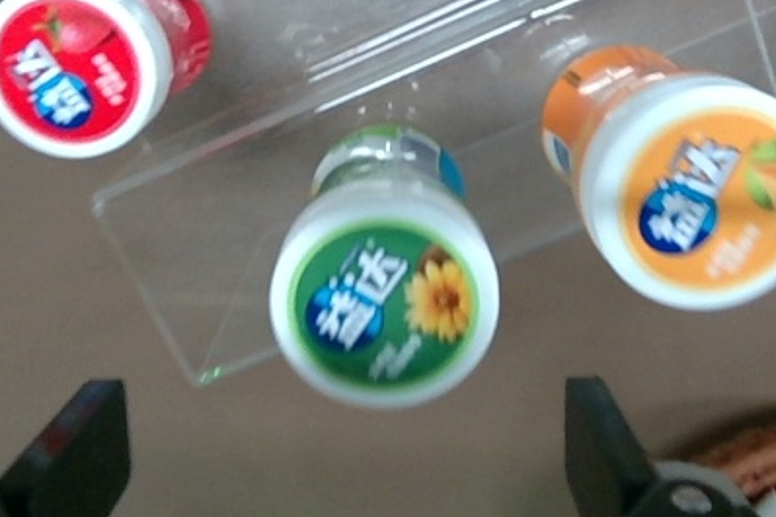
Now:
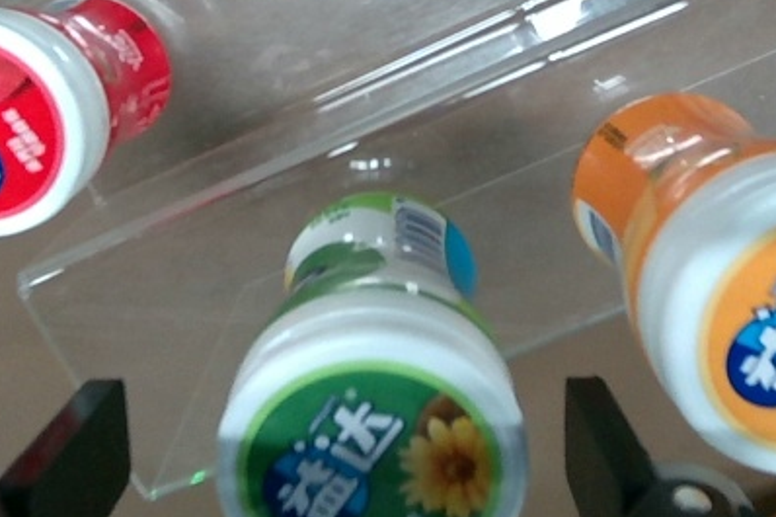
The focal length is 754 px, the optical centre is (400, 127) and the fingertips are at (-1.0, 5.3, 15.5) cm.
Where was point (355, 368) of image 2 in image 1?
[372, 225]
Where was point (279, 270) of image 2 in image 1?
[306, 188]
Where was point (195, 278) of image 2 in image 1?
[237, 198]
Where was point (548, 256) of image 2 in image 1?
[524, 181]
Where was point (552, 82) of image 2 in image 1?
[527, 40]
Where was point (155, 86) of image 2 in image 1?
[199, 47]
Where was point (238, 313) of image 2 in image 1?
[271, 226]
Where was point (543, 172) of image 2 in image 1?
[520, 114]
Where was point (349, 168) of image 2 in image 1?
[361, 113]
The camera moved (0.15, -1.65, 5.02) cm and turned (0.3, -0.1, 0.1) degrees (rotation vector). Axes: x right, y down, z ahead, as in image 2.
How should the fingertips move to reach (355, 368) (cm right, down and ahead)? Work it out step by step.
Match in image 1: (372, 225)
Lens distortion: small
Corrected for the turn = (372, 225) rotated by (-0.3, 0.1, -0.1) degrees = (373, 229)
Shift in y = 229 - 368 = -139 px
Pixels from centre = 229 - 127 = 102 px
Depth = (focal length * move down - pixels from centre * move ahead) / shift = (754 * (-1.65) - 102 * 5.02) / (-139) = (-1244.1 - 512.04) / (-139) = -1756.14 / (-139) = 12.6 cm
Right of the camera = (x - centre x) * depth / focal length = (355 - 400) * 12.6 / 754 = -0.8 cm
Down from the camera = (y - centre y) * depth / focal length = (368 - 127) * 12.6 / 754 = 4.0 cm
Offset = (right, down, depth) - fingertips = (-0.8, 4.0, 12.6) - (-1.0, 5.3, 15.5) = (0.2, -1.3, -2.9) cm
Between the fingers? maybe
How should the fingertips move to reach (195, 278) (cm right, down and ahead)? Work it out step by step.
Match in image 1: (237, 198)
Lens distortion: small
Corrected for the turn = (237, 198) rotated by (-0.3, 0.1, -0.1) degrees = (238, 202)
Shift in y = 202 - 278 = -76 px
Pixels from centre = 202 - 127 = 75 px
Depth = (focal length * move down - pixels from centre * move ahead) / shift = (754 * (-1.65) - 75 * 5.02) / (-76) = (-1244.1 - 376.5) / (-76) = -1620.6 / (-76) = 21.3 cm
Right of the camera = (x - centre x) * depth / focal length = (195 - 400) * 21.3 / 754 = -5.8 cm
Down from the camera = (y - centre y) * depth / focal length = (278 - 127) * 21.3 / 754 = 4.3 cm
Offset = (right, down, depth) - fingertips = (-5.8, 4.3, 21.3) - (-1.0, 5.3, 15.5) = (-4.8, -1.0, 5.8) cm
Between the fingers? no
